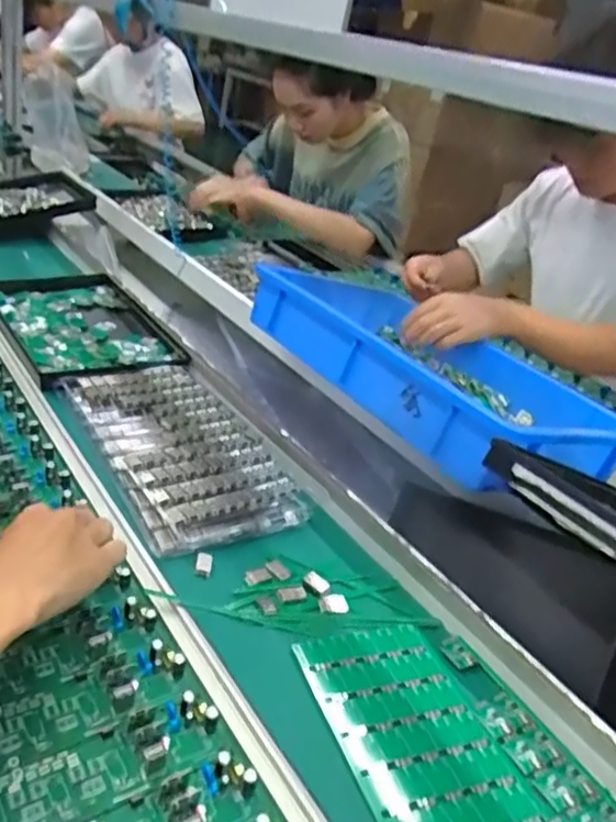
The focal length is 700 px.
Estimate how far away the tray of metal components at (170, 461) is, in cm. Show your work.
Endpoints: (63, 383), (307, 518)
Real size: about 29.3 cm
Size in pixels = sqrt((307 - 63)^2 + (518 - 383)^2) = 279 px
Distance from the camera = focal length * real size / size in pixels = 700 * 29.3 / 279 = 73.5 cm
